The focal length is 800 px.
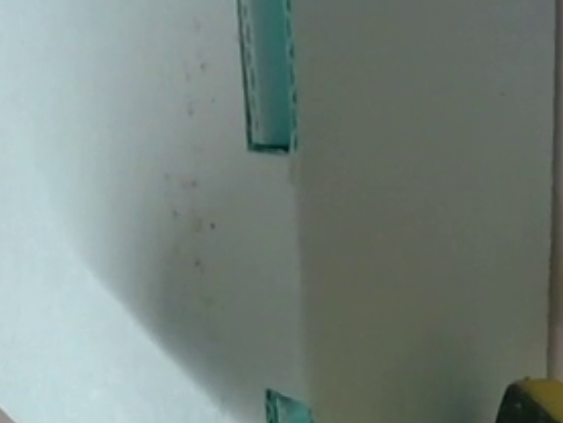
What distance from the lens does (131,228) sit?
94mm

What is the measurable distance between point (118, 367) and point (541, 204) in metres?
0.06

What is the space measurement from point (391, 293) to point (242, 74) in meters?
0.03

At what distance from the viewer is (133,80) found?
3.32 inches

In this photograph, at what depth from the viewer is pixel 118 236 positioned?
9.7 cm

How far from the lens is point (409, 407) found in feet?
0.30

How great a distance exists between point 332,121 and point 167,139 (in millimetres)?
20

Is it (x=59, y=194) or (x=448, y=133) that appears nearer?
(x=448, y=133)

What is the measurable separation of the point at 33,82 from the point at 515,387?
0.07 m

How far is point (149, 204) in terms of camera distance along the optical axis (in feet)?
0.29

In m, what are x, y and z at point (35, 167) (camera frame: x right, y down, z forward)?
(-0.035, -0.006, 0.110)

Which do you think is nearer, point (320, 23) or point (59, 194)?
point (320, 23)

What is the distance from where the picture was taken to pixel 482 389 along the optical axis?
9.8cm

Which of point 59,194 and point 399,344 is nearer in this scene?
point 399,344

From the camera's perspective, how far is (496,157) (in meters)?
0.09

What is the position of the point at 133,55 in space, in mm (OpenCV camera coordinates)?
(-16, -17, 83)

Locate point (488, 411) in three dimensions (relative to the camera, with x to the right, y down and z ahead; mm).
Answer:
(25, 24, 102)

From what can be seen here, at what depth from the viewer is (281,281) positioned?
7.5cm

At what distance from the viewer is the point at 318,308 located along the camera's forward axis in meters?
0.08

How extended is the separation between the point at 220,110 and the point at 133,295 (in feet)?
0.11
